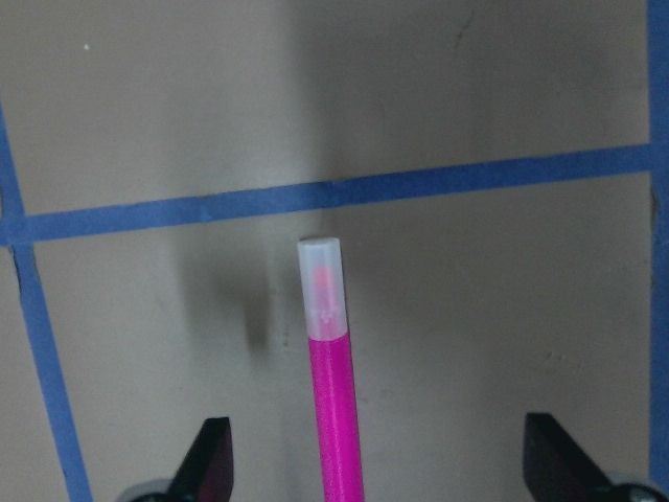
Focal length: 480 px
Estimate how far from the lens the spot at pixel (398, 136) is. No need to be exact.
18 centimetres.
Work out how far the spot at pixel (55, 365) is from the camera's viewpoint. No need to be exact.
19 centimetres.
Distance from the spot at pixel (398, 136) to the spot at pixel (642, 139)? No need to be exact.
9 centimetres.
